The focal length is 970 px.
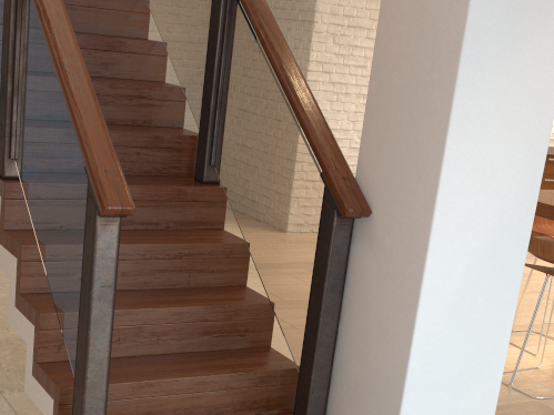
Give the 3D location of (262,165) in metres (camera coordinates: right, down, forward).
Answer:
(-0.06, -0.16, 3.94)

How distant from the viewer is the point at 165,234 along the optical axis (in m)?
4.08

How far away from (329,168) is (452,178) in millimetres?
498

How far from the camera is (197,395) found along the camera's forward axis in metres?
3.53

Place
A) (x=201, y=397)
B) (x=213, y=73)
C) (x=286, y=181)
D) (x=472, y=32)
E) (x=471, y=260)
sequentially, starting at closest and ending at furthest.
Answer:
(x=472, y=32) → (x=471, y=260) → (x=201, y=397) → (x=286, y=181) → (x=213, y=73)

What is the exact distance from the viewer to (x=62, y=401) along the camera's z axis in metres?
3.25

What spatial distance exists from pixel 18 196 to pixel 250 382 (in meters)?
1.17

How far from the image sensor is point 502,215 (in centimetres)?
330

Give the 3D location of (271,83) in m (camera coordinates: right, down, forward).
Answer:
(-0.02, -0.48, 3.89)

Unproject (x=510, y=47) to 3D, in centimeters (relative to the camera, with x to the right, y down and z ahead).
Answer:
(73, -50, 315)

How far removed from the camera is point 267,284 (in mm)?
3895

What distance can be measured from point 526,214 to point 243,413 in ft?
4.18

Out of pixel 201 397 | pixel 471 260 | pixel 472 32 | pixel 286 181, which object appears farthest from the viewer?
pixel 286 181

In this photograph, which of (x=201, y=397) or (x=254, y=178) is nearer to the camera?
(x=201, y=397)

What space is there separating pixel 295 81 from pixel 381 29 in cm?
46

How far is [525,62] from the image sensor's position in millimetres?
3197

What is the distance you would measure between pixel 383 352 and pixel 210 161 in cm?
135

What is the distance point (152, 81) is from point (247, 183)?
1.05 metres

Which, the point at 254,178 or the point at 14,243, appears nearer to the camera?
the point at 14,243

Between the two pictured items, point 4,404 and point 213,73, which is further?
point 213,73

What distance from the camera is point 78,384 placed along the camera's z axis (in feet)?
10.2

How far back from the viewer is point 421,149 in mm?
3201

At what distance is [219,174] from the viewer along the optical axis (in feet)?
13.9
